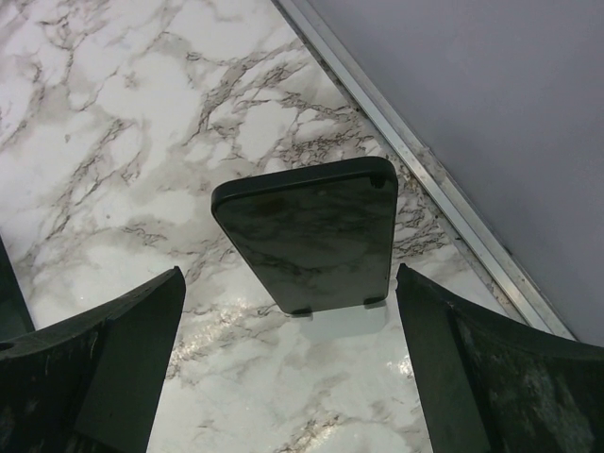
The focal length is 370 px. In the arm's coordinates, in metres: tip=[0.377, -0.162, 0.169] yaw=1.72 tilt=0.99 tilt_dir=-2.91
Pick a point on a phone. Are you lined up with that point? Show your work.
Phone: at (311, 228)
Going straight down, the gripper lands at: (302, 276)
Gap right in the picture: about 0.009 m
Gap up in the picture: about 0.020 m
Picture right, in the arm's axes = (cos(yaw), sin(yaw)) = (cos(1.72), sin(1.72)) = (-0.149, 0.989)
Picture up, in the arm's axes = (-sin(yaw), cos(yaw)) = (-0.989, -0.149)
Move = gap right * picture right + gap up * picture up = 0.009 * (-0.149, 0.989) + 0.020 * (-0.989, -0.149) = (-0.021, 0.006) m
New position = tip + move = (0.377, -0.162) + (-0.021, 0.006) = (0.356, -0.156) m
Length of the move = sqrt((-0.021)^2 + 0.006^2) = 0.022 m
Lined up (within 0.02 m)? 0.022 >= 0.02, so no
